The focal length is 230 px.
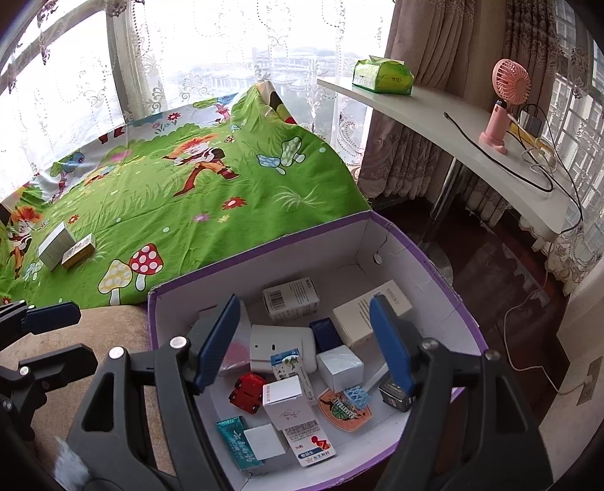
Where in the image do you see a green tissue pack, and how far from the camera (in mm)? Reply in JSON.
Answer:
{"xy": [381, 76], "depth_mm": 425}

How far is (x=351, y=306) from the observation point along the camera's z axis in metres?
0.275

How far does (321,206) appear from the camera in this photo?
31.5cm

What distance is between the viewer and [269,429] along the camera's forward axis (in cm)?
17.8

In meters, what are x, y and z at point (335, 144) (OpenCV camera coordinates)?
(0.127, -0.387, 0.933)

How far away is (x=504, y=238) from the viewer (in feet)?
3.984

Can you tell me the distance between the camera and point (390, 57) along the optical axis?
61.8cm

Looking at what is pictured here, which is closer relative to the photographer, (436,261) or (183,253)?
(183,253)

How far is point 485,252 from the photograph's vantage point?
1145 millimetres

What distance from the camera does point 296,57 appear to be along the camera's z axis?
23.16 inches

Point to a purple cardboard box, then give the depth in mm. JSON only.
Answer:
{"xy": [153, 302], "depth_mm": 207}

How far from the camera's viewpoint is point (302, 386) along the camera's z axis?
20.2 centimetres

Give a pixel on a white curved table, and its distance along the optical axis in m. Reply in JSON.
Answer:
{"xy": [434, 117], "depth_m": 0.374}

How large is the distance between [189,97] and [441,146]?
2.364ft

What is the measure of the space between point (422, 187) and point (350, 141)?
0.489 meters

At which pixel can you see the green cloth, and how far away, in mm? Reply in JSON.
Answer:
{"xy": [189, 189], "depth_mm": 352}

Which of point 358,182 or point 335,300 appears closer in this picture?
point 335,300

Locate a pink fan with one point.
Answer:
[502,106]

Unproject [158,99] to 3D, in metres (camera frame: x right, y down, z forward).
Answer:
(-0.467, -0.430, 0.537)

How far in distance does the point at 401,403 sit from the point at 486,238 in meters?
1.511

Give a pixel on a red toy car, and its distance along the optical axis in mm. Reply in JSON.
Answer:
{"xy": [247, 389], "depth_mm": 215}

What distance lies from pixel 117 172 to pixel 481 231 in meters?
1.871

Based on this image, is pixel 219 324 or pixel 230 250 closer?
pixel 219 324
